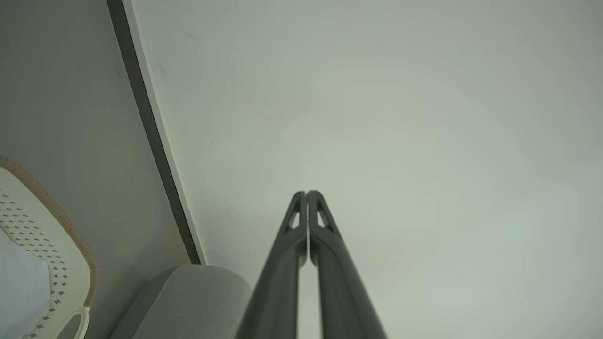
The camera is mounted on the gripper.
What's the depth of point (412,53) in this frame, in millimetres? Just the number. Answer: 561
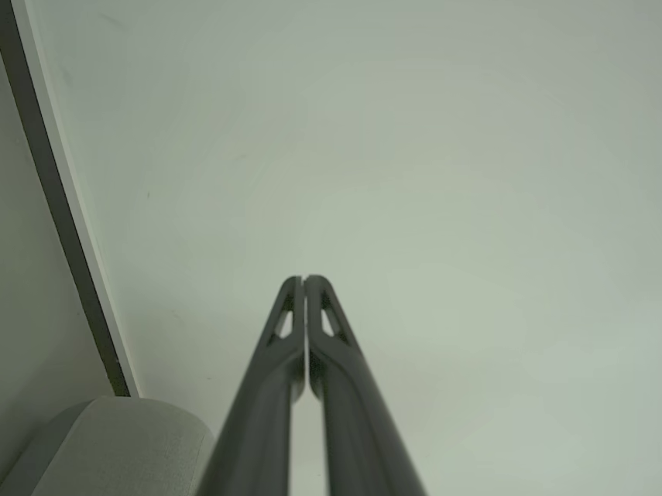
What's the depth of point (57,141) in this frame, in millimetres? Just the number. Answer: 602
